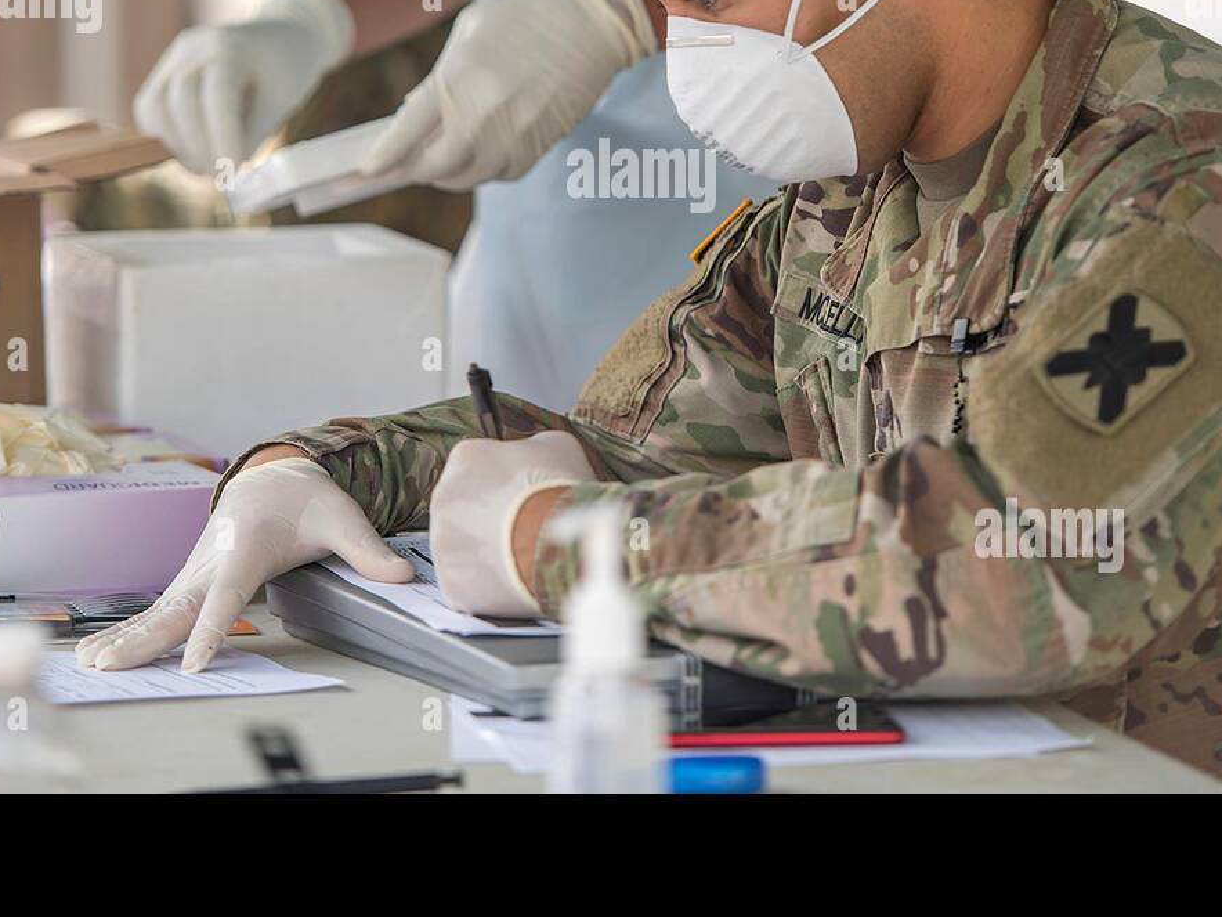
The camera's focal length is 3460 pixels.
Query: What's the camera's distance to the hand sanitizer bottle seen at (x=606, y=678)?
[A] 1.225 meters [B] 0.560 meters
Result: [A]
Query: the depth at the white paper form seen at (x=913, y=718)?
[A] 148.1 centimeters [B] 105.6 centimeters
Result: [A]
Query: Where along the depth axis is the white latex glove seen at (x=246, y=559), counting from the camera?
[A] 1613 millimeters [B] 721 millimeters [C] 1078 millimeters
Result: [A]
